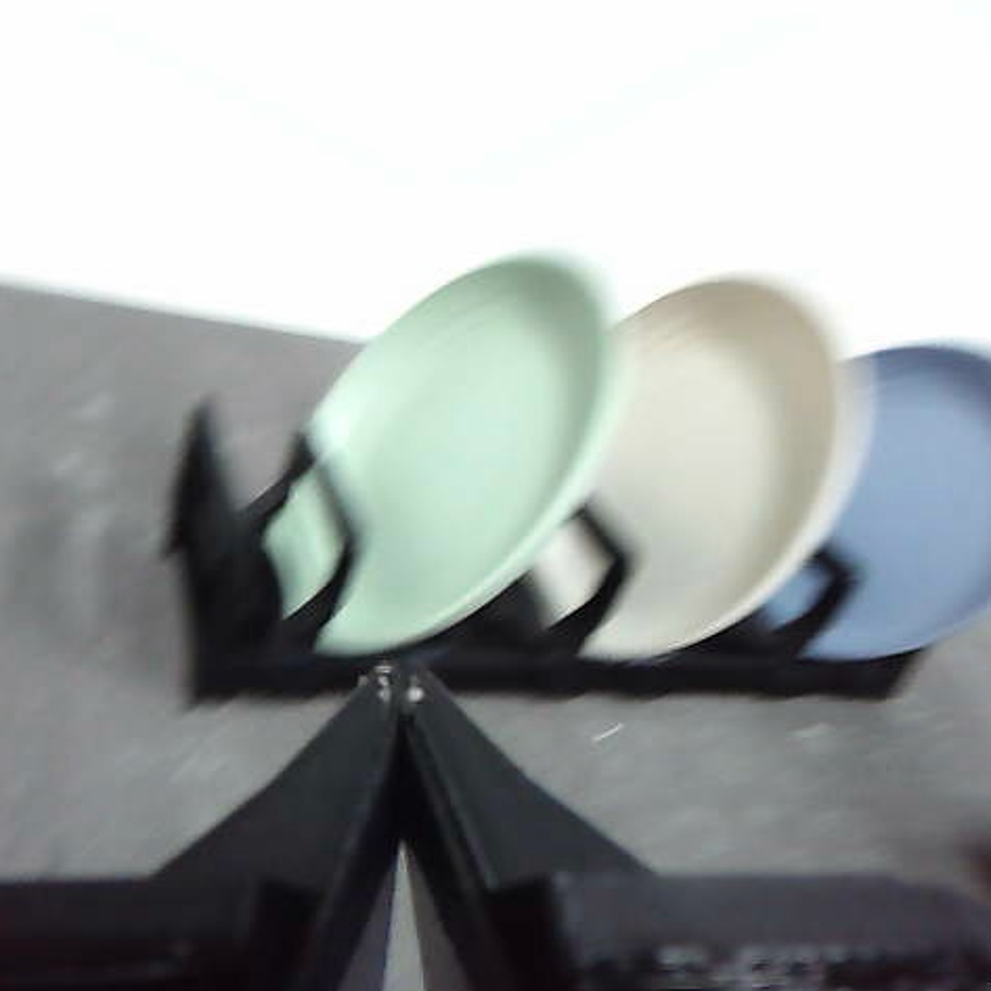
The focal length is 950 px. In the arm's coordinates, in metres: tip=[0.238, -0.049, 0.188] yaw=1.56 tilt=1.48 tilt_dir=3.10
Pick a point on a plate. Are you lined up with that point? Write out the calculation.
Plate: pixel (459, 434)
Where the gripper would land if lowered straight down: below the image
Gap right in the image ≈ 0.049 m
Gap up in the image ≈ 0.315 m
Image right, in the arm's axes = (cos(yaw), sin(yaw)) = (cos(1.56), sin(1.56)) = (0.011, 1.000)
Image up, in the arm's axes = (-sin(yaw), cos(yaw)) = (-1.000, 0.011)
Move = gap right * image right + gap up * image up = 0.049 * (0.011, 1.000) + 0.315 * (-1.000, 0.011) = (-0.314, 0.052) m
New position = tip + move = (0.238, -0.049) + (-0.314, 0.052) = (-0.076, 0.003) m
Length of the move = sqrt((-0.314)^2 + 0.052^2) = 0.318 m
Lined up (within 0.02 m)? 0.318 >= 0.02, so no
